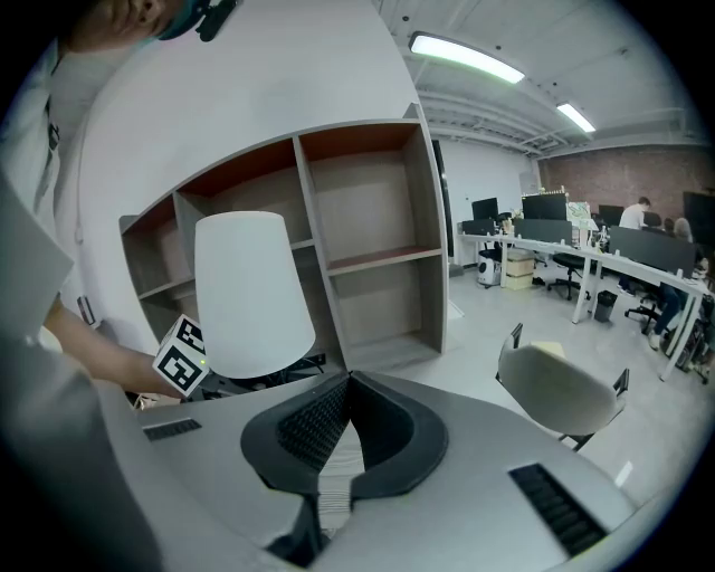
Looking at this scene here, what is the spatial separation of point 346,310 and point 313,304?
0.104m

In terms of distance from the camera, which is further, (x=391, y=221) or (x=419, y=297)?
(x=419, y=297)

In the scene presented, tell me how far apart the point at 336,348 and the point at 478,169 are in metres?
4.286

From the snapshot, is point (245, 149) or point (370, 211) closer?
point (245, 149)

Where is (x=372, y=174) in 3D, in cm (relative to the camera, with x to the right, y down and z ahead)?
(4.8, -30.0, 41.1)

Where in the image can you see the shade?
(251, 294)

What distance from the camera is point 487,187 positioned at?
2.747 m

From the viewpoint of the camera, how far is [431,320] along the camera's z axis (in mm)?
460

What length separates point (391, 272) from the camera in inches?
19.20

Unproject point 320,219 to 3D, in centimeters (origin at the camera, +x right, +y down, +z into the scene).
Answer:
(-8.5, -15.9, 39.1)

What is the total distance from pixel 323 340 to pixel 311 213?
0.394m

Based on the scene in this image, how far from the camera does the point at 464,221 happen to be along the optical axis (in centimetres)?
276.3

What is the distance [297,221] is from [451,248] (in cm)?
346.1

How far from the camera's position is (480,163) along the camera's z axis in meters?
2.613

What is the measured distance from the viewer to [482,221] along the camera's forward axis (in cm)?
234.9

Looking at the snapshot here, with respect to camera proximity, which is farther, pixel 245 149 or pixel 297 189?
pixel 297 189

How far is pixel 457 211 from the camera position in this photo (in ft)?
9.589

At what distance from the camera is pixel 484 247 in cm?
280.9
